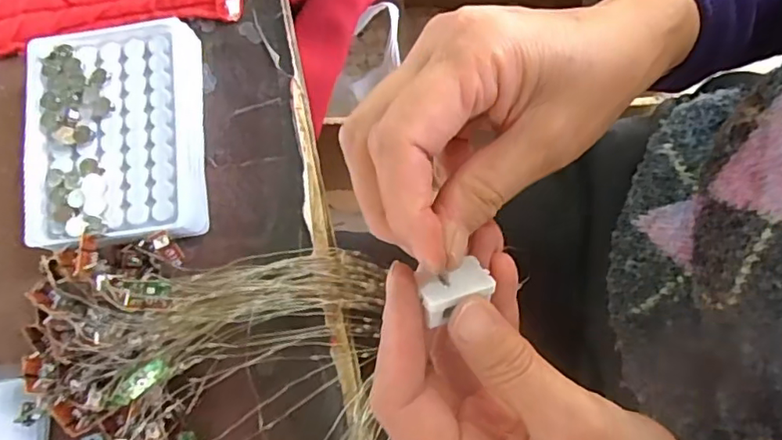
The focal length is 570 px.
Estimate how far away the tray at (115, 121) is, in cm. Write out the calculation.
Endpoints: (115, 27), (115, 240)
Actual size ≈ 13.2 cm
Size in the image = 240 − 27 = 213 px
Depth = focal length × actual size / size in the image = 570 × 13.2 / 213 = 35.3 cm
